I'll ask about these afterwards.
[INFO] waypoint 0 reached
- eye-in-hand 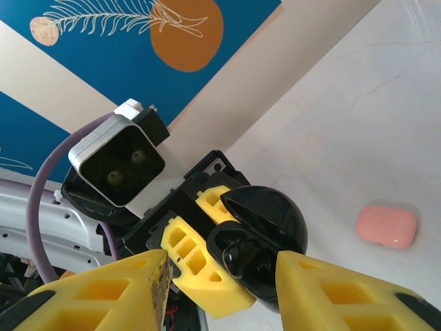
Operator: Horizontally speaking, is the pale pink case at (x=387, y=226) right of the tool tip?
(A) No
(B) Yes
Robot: (B)
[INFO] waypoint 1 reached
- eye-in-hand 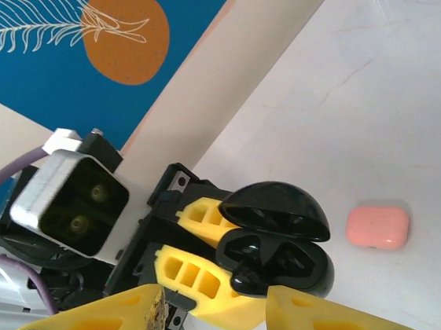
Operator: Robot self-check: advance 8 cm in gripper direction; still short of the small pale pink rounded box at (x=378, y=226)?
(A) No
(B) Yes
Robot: (B)
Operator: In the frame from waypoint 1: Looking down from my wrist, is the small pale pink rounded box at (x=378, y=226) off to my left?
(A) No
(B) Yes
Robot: (A)
